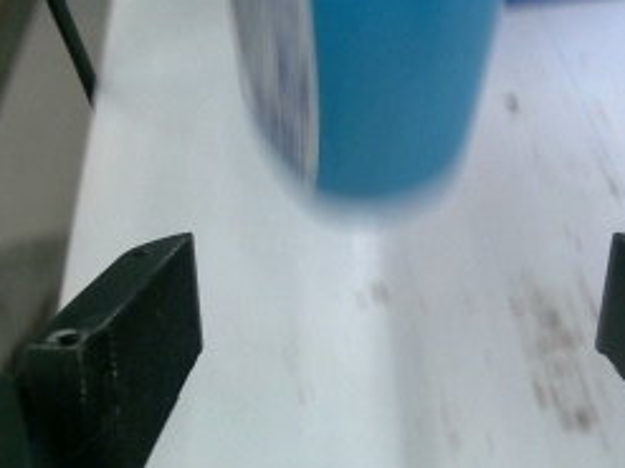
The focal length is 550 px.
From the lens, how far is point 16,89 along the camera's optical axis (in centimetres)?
141.6

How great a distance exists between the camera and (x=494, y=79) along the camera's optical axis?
328 millimetres

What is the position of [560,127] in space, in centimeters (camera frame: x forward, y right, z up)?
(30.3, 14.1, 6.0)

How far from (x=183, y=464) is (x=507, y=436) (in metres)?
0.139

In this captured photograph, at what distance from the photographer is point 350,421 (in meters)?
0.239

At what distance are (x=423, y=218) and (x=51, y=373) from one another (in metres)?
0.238

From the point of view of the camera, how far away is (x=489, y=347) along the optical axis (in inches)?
9.73

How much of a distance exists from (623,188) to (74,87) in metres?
1.385

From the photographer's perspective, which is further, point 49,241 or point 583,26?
point 49,241

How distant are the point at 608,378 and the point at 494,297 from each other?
0.060 meters

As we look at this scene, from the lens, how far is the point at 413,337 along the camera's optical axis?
0.835 feet

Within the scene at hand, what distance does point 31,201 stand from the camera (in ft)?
4.035

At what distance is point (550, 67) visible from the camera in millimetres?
328

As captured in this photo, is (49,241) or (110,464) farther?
(49,241)

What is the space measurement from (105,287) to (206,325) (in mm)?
198

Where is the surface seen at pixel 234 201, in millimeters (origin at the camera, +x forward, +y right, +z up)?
(310, -43, 18)

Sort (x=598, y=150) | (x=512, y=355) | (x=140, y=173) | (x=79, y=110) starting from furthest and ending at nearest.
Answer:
(x=79, y=110), (x=140, y=173), (x=598, y=150), (x=512, y=355)

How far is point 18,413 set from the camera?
6.2 centimetres

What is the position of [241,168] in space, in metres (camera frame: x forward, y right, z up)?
(0.321, -0.040, 0.038)

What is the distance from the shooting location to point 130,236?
30.8cm

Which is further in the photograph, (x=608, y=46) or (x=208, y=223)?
(x=608, y=46)

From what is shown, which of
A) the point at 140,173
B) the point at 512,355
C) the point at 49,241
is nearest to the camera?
the point at 512,355

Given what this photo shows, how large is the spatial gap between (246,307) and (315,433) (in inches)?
2.78
